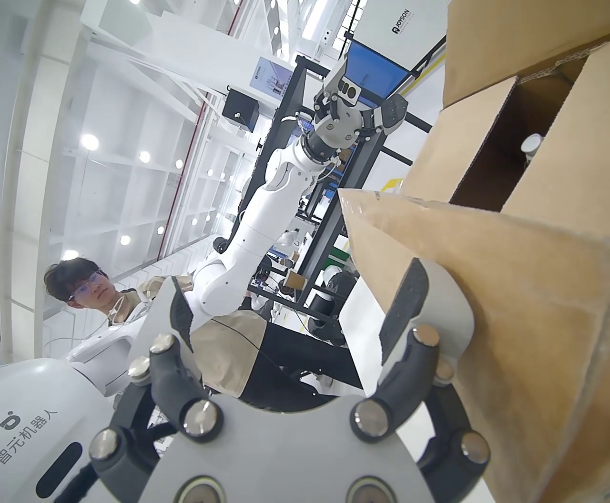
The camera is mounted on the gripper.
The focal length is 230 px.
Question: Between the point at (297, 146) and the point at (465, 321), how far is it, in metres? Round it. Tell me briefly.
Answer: Straight-line distance, the point at (465, 321) to the point at (297, 146): 0.41 metres.

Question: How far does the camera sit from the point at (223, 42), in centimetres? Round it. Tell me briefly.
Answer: The range from the camera to the point at (223, 42) is 288 centimetres.

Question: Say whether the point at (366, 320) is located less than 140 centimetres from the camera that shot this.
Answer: yes

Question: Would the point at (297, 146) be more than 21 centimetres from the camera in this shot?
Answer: yes

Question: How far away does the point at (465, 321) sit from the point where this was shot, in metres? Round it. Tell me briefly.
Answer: Measured from the camera, the point at (465, 321) is 0.08 metres away.

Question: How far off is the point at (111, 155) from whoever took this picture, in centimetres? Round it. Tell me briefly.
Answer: The estimated depth of the point at (111, 155) from the camera is 326 centimetres.

